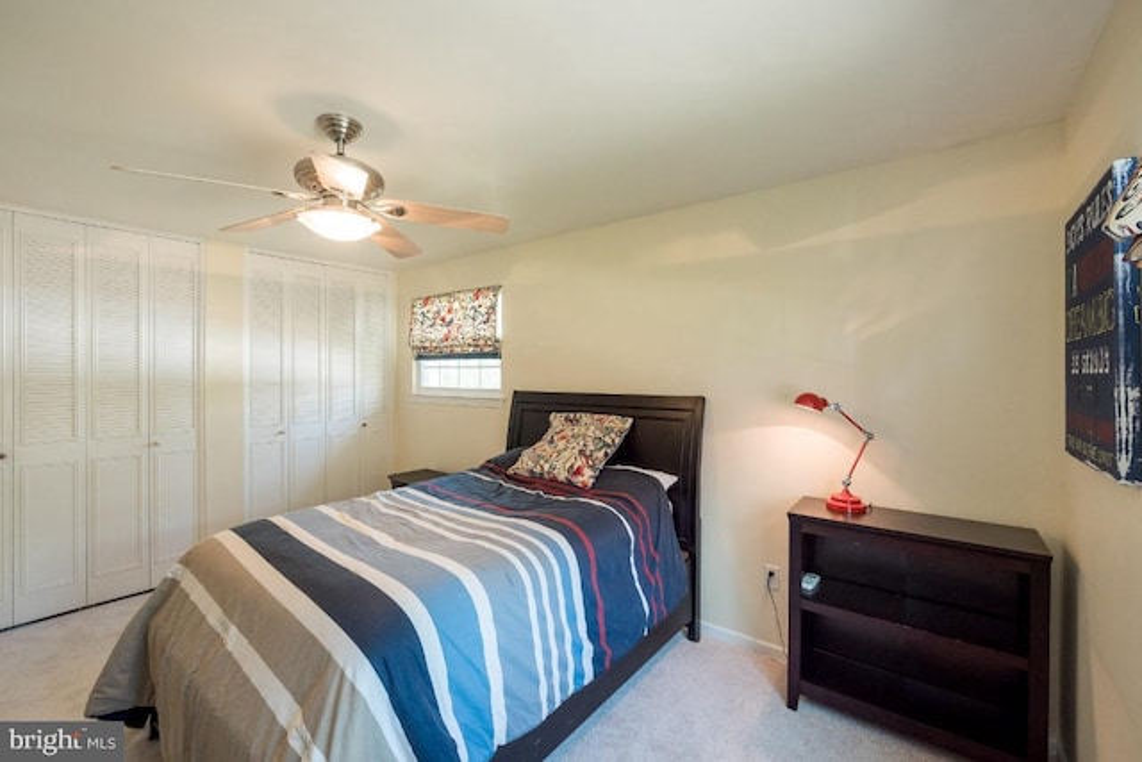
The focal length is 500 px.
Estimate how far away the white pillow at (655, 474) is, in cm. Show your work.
Opposite edges: (608, 465), (669, 488)
Actual span: about 35.2 cm
Span in the image = sqrt((669 - 608)^2 + (488 - 465)^2) = 65 px
Depth = focal length * actual span / span in the image = 500 * 35.2 / 65 = 270.8 cm
